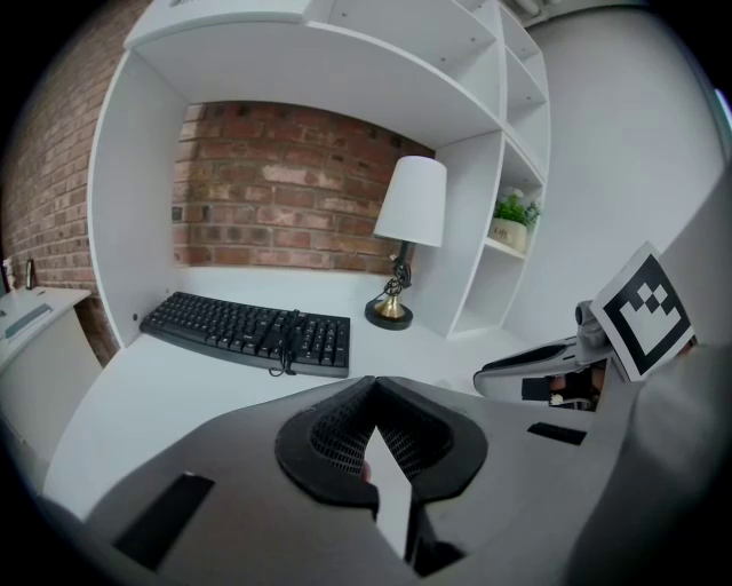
As far as I can tell, pixel 360,365 is 11.2 in from the camera.
As far as I can tell, pixel 405,351 is 13.4 in from the camera.
As far as I can tell, pixel 305,325 is 12.0 in from the camera.
As far as I can tell, pixel 456,315 is 15.1 in from the camera.
As far as I can tell, pixel 230,348 is 8.6 in from the camera.
As far as I can tell, pixel 378,236 is 21.7 in from the camera.
The distance separating pixel 360,365 and pixel 405,351 is roughly 4.1 in.
The camera sees pixel 443,156 at a depth of 15.7 in.
